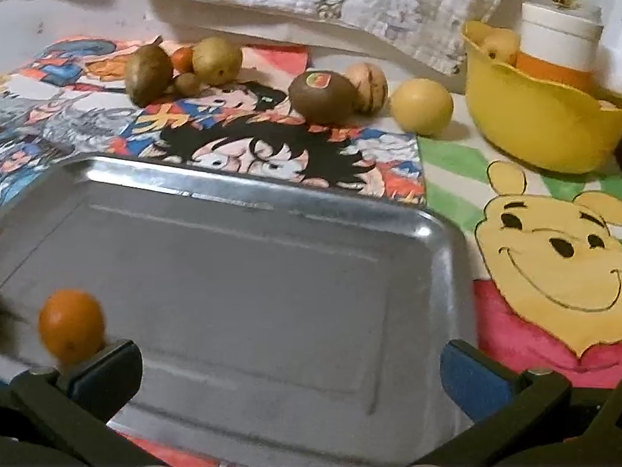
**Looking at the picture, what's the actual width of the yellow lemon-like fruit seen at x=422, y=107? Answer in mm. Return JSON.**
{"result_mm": 62}

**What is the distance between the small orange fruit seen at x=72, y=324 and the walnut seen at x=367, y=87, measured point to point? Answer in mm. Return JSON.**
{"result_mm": 354}

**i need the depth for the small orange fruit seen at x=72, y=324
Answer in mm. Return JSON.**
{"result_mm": 190}

